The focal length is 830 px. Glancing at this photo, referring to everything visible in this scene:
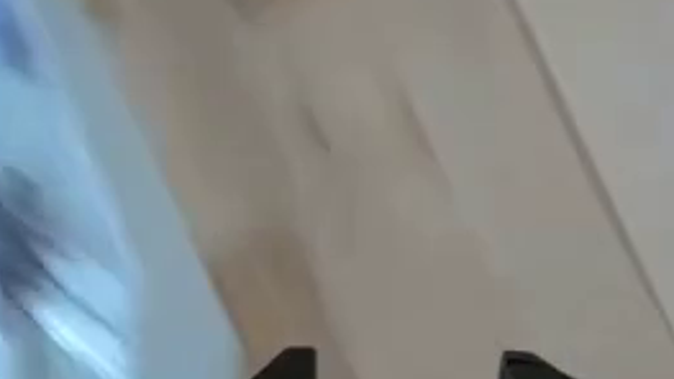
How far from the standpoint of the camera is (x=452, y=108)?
0.27 meters

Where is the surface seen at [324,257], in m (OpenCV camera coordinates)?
(-0.004, 0.022, 0.272)

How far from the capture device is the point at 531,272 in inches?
9.83

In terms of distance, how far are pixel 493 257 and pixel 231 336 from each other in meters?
0.09

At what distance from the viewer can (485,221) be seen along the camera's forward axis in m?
0.26

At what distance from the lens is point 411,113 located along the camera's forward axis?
0.27 metres

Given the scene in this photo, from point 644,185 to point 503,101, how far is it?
0.05 meters

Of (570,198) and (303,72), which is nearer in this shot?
(570,198)

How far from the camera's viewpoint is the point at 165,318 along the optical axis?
24.0 centimetres

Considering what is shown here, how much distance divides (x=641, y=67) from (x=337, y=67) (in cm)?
9.6

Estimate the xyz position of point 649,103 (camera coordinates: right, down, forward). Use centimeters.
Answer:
(9.2, -2.5, 24.6)

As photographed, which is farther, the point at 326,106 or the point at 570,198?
the point at 326,106

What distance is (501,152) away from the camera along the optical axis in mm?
259

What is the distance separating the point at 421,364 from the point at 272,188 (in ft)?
0.25

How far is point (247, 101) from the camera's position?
290 mm

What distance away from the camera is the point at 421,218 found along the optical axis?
0.26m

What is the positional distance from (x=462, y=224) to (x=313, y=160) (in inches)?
2.15

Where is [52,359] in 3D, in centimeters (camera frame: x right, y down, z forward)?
(-9.3, 5.6, 26.9)

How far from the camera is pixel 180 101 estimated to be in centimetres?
29.9

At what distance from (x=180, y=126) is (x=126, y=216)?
0.203ft
